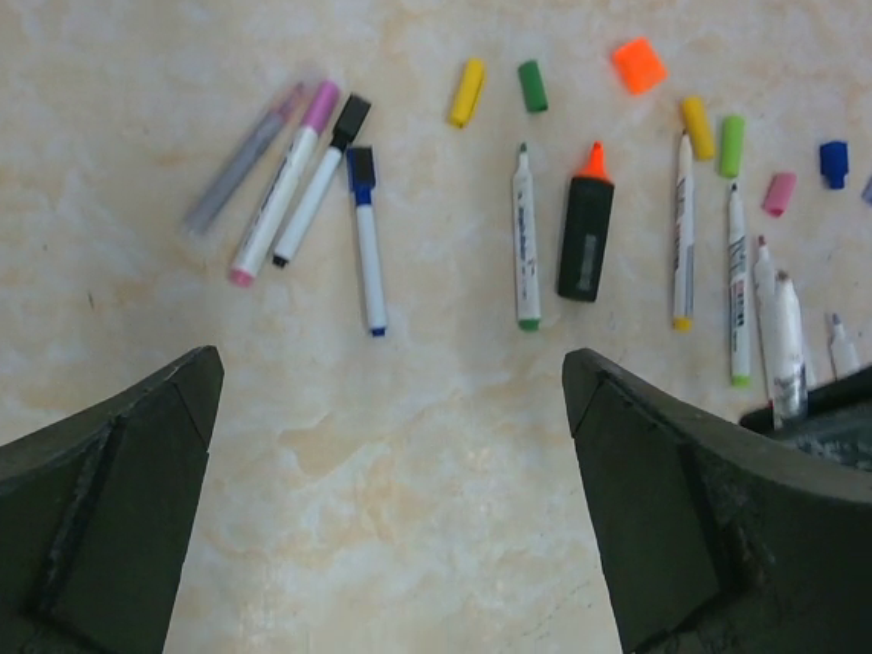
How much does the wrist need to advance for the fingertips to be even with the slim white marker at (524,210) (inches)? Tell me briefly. Approx. 7 inches.
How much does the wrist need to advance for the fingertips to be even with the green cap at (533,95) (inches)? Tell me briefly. Approx. 10 inches.
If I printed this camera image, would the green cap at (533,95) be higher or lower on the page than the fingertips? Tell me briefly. In the camera image, the green cap at (533,95) appears higher than the fingertips.
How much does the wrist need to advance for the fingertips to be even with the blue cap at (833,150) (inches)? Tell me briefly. Approx. 10 inches.
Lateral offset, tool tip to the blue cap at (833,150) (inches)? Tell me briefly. Maybe 12 inches right.
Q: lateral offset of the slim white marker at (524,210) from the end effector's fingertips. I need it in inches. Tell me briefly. Probably 3 inches right.
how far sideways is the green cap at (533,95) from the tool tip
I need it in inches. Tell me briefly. Should be 3 inches right.
